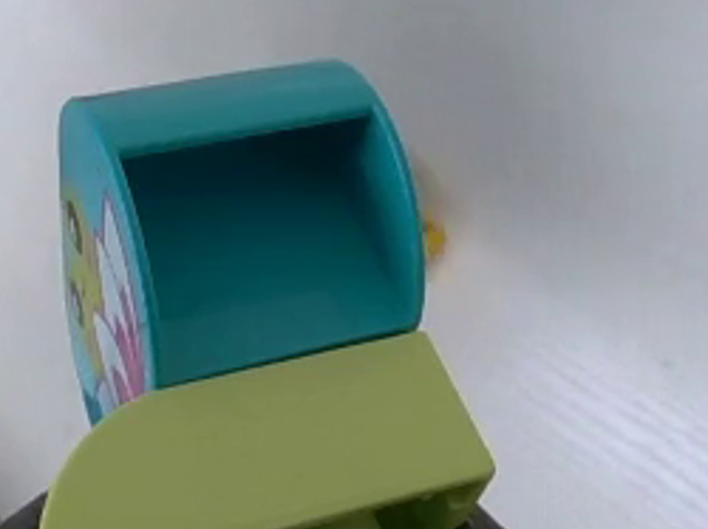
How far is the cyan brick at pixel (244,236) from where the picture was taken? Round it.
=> Seen from the camera, the cyan brick at pixel (244,236) lies at a depth of 12cm.
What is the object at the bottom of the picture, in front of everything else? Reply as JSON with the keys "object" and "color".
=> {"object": "toy block with one rounded corner", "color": "lime green"}
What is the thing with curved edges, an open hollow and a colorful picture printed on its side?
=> It is a teal plastic toy piece that looks like a rounded, hollow toy brick.
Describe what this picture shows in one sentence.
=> Two plastic toy pieces, a hollow teal one with a printed side and a lime green block, are seen close up over a pale surface, with a little bit of something yellow showing behind the teal one.
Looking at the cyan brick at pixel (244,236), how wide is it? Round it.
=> Edge to edge, the cyan brick at pixel (244,236) spans 3cm.
